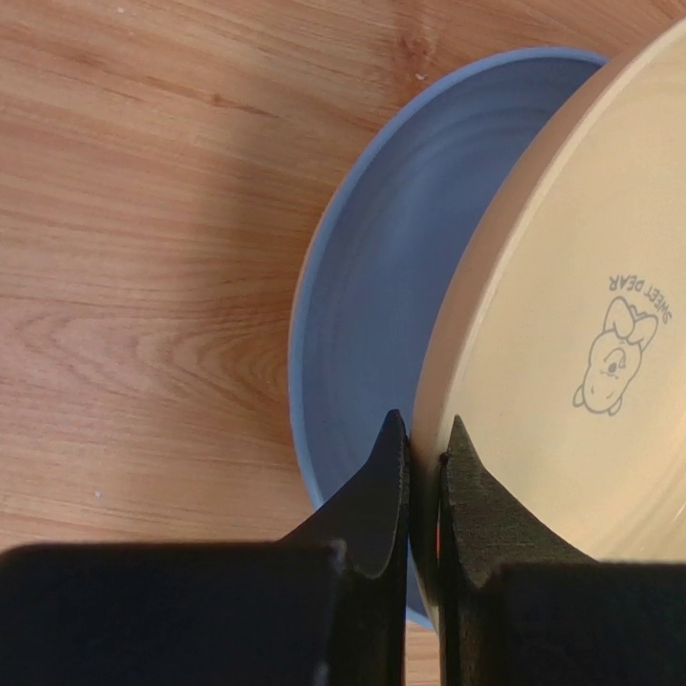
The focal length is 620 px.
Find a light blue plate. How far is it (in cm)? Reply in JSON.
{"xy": [433, 165], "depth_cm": 20.9}
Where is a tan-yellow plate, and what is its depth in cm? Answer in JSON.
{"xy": [624, 332], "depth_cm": 17.7}
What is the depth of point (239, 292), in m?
0.206
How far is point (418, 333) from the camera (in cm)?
22.2
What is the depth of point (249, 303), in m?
0.207
